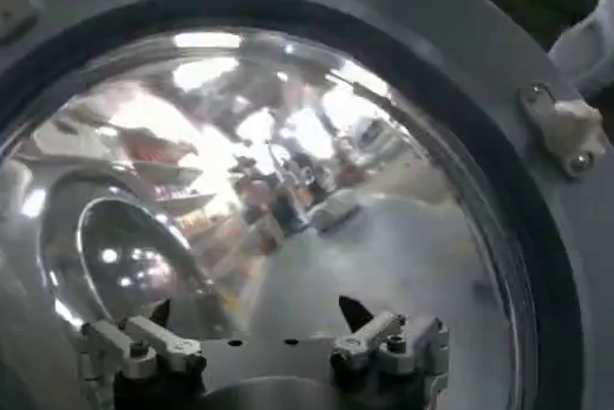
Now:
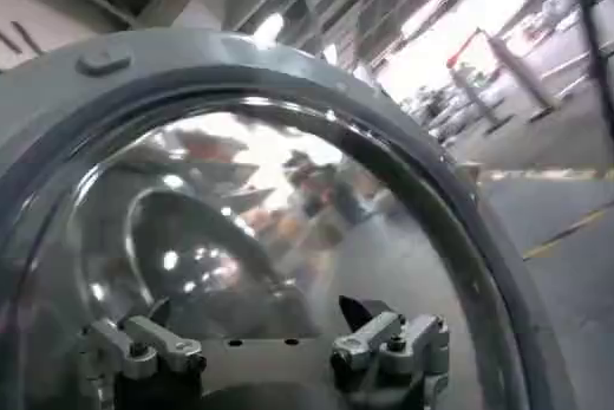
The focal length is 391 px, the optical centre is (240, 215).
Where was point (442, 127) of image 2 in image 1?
[376, 151]
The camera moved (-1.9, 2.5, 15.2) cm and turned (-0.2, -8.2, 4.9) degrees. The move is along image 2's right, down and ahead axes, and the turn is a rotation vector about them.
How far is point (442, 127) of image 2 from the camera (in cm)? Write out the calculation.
In image 1: (376, 151)
Lens distortion: small
Without the rotation = (376, 151) rotated by (0.2, 8.2, -4.9) degrees = (436, 131)
Shift in x = 436 - 442 = -6 px, too small to triangulate
Depth ≈ 551.3 cm
